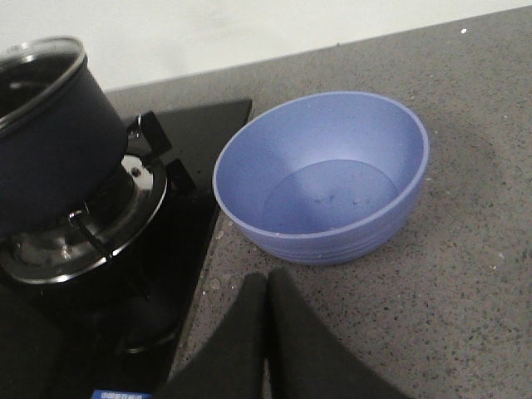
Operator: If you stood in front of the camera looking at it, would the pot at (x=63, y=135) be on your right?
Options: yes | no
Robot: yes
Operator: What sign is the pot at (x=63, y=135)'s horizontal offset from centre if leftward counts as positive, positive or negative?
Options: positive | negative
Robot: positive
